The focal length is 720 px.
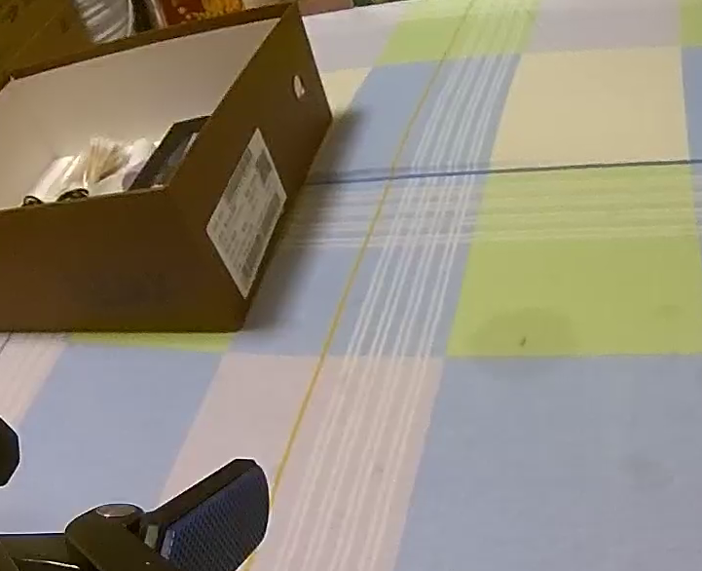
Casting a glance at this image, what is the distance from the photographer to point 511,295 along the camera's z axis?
1.403 feet

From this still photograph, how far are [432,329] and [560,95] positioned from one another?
0.849 feet

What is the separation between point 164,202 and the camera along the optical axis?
405 mm

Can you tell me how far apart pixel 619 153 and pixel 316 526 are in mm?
333

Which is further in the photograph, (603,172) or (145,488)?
(603,172)

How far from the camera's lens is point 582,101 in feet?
1.81

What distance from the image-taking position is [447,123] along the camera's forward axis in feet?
1.91

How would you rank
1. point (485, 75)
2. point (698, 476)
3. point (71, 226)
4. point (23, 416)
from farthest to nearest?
point (485, 75)
point (23, 416)
point (71, 226)
point (698, 476)

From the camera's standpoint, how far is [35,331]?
54.5 cm

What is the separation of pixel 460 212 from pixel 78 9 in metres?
1.47

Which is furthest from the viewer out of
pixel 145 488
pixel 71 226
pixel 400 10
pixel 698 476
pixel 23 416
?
pixel 400 10

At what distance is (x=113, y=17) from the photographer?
169.1 cm

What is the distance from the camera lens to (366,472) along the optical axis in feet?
1.21

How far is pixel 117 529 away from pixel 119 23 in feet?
6.08

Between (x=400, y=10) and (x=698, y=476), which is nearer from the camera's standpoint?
(x=698, y=476)

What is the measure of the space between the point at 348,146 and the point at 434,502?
0.34 meters

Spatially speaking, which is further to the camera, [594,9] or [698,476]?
[594,9]

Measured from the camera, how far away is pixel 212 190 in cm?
44.4

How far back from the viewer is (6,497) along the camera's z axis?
43.2cm

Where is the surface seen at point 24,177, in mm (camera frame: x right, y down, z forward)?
(-348, -110, 709)

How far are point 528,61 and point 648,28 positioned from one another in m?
0.12

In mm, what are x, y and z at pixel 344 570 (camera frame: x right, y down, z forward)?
(-7, 135, 331)

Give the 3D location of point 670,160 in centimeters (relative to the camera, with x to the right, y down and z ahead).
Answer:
(22.2, -9.0, 47.3)
